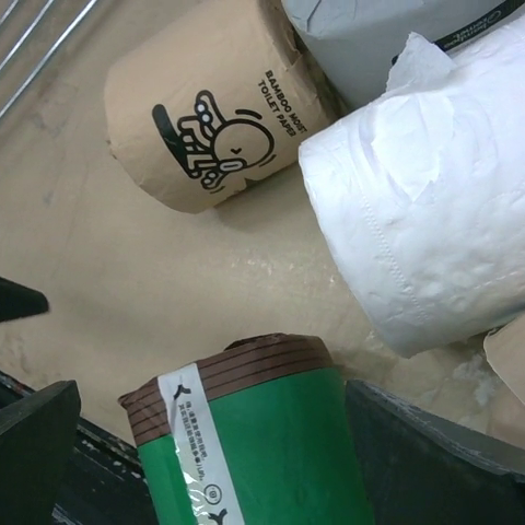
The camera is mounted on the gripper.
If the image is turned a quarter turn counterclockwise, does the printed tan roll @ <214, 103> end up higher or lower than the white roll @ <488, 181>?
Lower.
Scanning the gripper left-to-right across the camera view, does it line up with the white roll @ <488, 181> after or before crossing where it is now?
After.
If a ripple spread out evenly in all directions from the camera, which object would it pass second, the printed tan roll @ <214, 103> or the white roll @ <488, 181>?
The printed tan roll.
